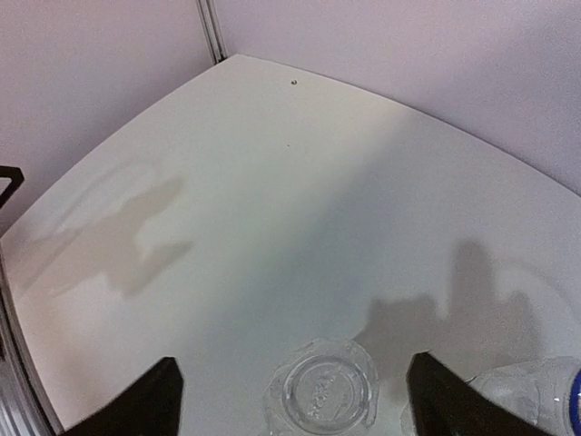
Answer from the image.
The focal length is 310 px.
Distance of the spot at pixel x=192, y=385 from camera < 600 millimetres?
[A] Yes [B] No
[A] Yes

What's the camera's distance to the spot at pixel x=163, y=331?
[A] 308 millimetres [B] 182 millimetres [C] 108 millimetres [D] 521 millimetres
[A] 308 millimetres

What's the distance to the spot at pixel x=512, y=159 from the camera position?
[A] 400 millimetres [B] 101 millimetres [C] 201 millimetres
[A] 400 millimetres

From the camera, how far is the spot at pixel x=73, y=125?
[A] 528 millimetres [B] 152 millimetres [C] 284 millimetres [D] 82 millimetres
[A] 528 millimetres

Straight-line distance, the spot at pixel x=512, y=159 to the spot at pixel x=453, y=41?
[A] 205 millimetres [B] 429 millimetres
[A] 205 millimetres

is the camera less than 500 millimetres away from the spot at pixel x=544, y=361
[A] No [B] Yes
[B] Yes

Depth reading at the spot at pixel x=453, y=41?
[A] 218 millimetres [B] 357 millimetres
[B] 357 millimetres

